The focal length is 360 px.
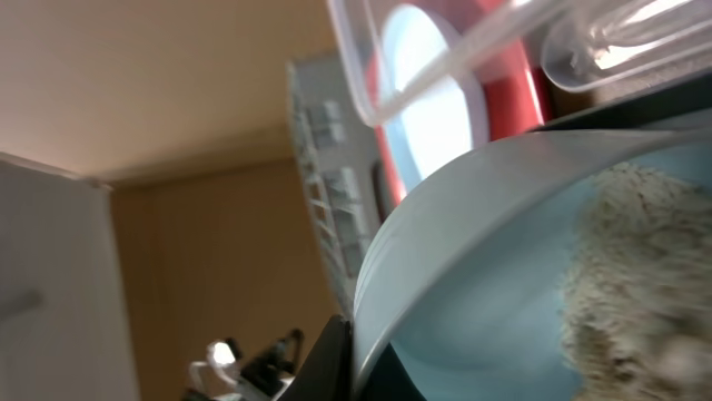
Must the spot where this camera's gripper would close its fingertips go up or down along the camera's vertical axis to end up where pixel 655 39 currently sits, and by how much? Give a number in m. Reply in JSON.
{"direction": "up", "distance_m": 0.091}

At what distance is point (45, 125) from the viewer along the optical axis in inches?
28.26

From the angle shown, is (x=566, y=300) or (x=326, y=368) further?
(x=566, y=300)

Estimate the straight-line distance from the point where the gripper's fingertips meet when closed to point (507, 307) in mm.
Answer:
81

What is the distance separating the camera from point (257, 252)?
3.942 ft

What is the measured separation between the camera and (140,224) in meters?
1.176

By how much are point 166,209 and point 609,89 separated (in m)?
1.271

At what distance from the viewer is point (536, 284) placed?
5.61 inches

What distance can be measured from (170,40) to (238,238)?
2.495ft

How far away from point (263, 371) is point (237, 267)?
0.703 meters

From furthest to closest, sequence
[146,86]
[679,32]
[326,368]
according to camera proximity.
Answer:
[146,86], [679,32], [326,368]

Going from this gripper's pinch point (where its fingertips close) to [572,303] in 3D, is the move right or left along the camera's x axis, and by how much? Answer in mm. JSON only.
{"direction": "right", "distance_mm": 87}

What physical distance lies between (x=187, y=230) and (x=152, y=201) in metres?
0.150

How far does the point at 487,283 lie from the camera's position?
0.466ft

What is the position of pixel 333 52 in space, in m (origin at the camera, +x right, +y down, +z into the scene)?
(-0.026, -0.200, 0.492)

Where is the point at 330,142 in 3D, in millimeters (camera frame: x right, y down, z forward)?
(-30, -79, 499)

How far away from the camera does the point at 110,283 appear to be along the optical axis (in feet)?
3.836

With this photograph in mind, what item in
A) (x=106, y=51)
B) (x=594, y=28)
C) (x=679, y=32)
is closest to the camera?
(x=679, y=32)

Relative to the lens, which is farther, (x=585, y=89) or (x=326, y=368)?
(x=585, y=89)

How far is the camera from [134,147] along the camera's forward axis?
918 millimetres

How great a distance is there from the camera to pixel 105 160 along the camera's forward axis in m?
0.963

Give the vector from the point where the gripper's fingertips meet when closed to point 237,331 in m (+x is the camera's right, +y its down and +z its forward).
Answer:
(-0.374, 0.393, 1.074)

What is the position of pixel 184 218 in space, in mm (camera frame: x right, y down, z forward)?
(-559, 64, 1194)

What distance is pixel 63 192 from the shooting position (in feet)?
3.459

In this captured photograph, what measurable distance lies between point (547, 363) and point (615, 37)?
0.131 meters

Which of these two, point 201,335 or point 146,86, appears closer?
point 146,86

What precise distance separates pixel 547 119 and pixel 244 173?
115.1 cm
